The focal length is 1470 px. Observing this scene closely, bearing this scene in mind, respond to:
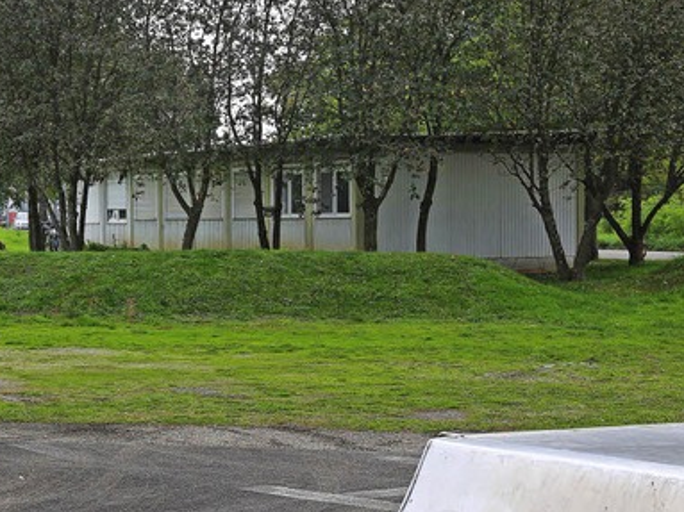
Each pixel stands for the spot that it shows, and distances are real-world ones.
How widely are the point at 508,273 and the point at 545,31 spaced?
6.18 meters

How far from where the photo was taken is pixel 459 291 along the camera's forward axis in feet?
94.5

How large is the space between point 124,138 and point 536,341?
54.1ft

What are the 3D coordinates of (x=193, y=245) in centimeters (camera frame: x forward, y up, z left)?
(4422, 32, 448)

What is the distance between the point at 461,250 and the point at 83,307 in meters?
13.5

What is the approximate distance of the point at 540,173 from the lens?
34.8m

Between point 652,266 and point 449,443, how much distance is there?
30.9 meters

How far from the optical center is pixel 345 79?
3559cm

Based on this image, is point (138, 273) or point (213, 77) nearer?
point (138, 273)

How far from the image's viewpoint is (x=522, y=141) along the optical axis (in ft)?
120

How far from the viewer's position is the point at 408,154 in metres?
35.3

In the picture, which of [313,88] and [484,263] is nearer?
[484,263]

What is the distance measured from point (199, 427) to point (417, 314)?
15.1 metres

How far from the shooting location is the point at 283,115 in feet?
124

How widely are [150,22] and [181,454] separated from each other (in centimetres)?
2825

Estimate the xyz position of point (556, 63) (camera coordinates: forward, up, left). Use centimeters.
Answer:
(3326, 434, -481)

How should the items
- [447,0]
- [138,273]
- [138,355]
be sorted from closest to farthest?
[138,355]
[138,273]
[447,0]

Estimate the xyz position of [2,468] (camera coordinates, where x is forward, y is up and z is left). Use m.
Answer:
(10.62, -1.55, 2.48)

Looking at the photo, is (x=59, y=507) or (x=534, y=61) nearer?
(x=59, y=507)

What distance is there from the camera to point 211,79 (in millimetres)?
37557

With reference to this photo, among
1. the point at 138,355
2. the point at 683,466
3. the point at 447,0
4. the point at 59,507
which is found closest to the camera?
the point at 683,466

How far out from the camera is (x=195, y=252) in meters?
30.8

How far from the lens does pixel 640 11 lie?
32.5 meters
